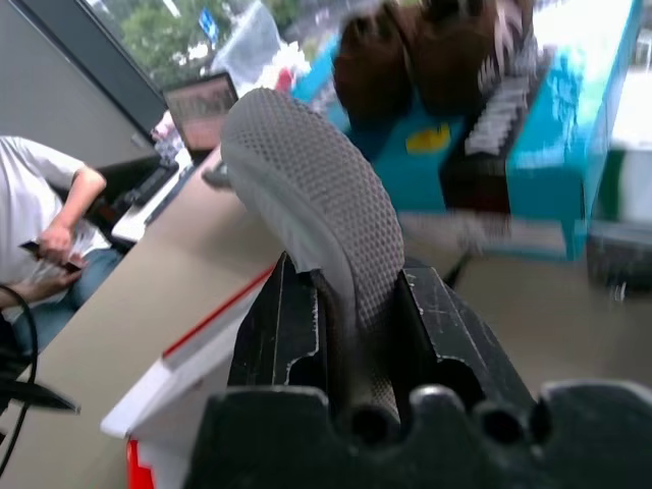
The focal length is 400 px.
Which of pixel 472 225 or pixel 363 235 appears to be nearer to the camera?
pixel 363 235

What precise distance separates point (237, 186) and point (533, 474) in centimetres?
6.5

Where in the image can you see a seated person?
(41, 224)

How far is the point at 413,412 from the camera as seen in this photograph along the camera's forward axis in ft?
0.194

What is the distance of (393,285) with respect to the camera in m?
0.075

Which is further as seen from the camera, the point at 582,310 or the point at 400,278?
the point at 582,310

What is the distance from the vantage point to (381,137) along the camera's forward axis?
249mm

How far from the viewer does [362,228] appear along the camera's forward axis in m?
0.072

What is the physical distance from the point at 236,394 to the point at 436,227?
208 mm

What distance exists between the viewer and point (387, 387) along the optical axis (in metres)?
0.078

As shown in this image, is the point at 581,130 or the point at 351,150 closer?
the point at 351,150

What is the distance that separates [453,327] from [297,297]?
1.03 inches

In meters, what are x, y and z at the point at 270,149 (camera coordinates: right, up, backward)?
(-0.009, 0.017, -0.071)

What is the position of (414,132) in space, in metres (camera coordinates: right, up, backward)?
(0.055, 0.065, -0.235)

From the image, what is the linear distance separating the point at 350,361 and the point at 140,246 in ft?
2.162

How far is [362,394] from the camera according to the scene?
7.7cm

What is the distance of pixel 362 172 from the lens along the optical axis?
0.072 meters

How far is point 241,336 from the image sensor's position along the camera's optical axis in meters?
0.066
